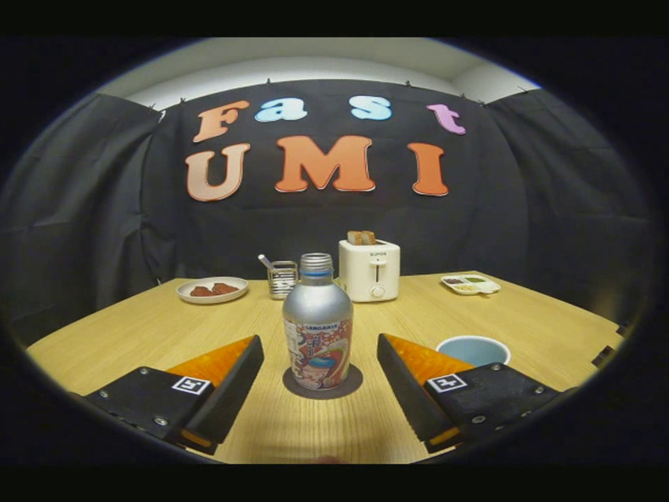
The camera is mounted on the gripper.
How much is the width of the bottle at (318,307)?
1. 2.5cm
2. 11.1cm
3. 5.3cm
3
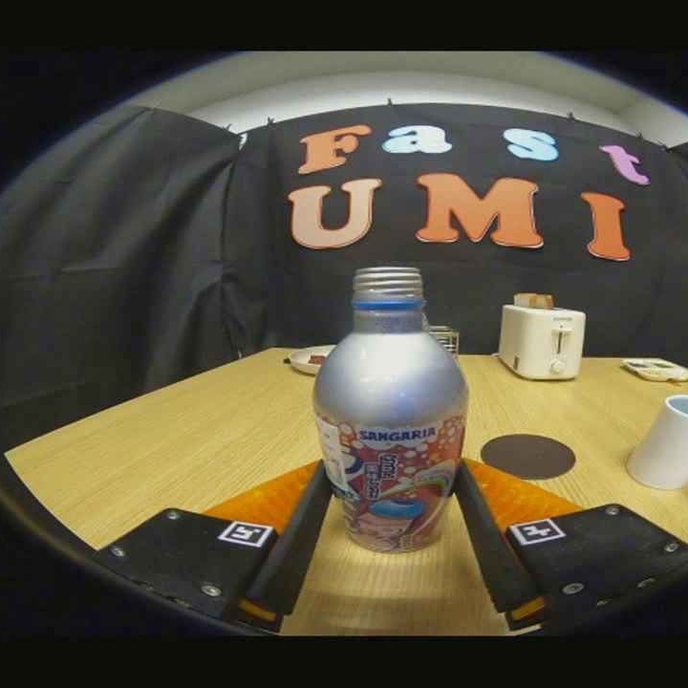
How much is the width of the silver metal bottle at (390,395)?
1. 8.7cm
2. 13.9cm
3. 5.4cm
3
